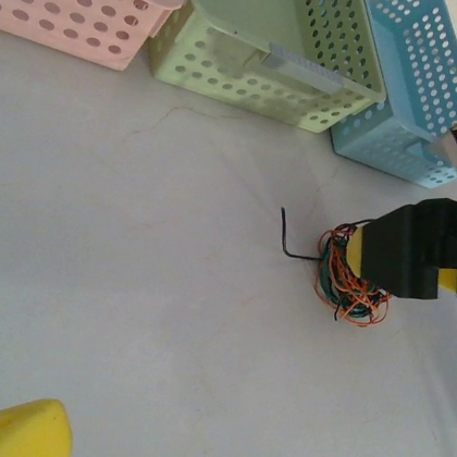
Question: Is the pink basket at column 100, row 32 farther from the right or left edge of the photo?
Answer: right

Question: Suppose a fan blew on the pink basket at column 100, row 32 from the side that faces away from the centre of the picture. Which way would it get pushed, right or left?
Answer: right

